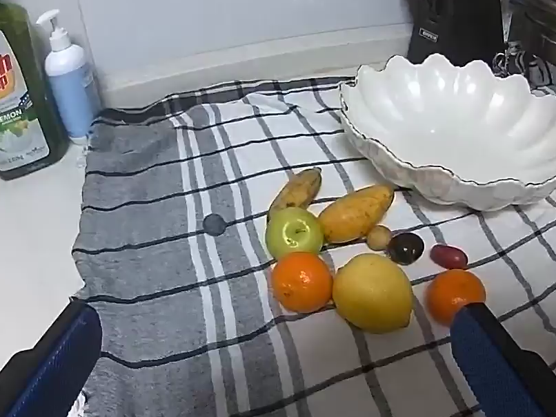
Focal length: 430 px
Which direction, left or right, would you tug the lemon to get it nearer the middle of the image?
left
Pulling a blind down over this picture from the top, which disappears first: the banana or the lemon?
the banana
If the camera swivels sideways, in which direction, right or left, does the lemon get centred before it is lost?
right
